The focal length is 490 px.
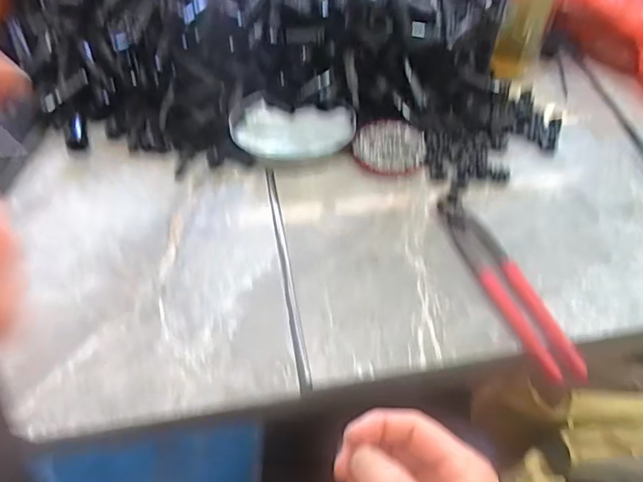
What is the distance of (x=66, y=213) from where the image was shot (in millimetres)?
479

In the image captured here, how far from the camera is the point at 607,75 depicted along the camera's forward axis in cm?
64.6

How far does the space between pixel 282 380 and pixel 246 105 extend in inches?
12.56

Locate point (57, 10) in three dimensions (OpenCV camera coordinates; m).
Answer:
(-0.334, -0.292, 0.612)

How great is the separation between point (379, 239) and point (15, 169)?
0.385m

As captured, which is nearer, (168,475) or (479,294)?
(479,294)

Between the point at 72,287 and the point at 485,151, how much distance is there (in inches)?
17.06

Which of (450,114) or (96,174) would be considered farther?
(450,114)

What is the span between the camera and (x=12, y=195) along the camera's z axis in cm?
49.0

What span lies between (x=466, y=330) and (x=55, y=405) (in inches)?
12.83

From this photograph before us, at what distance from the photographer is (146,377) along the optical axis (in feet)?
1.237

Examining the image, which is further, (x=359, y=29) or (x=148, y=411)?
(x=359, y=29)

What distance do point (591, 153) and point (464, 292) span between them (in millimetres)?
255

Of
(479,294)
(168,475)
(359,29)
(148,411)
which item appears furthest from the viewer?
(168,475)

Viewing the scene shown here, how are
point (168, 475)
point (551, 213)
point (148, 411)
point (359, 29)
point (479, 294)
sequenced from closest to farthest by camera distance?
point (148, 411) < point (479, 294) < point (551, 213) < point (359, 29) < point (168, 475)

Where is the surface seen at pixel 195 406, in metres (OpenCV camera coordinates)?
(-0.095, 0.125, 0.365)

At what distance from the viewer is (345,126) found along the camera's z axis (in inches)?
21.41

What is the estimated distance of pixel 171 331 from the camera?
400mm

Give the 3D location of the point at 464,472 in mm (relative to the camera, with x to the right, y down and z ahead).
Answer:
(76, 123, 258)

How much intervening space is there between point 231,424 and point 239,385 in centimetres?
74.1

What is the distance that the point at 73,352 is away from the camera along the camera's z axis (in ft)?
1.269

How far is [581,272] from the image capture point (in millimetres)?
444

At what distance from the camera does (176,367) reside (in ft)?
1.252
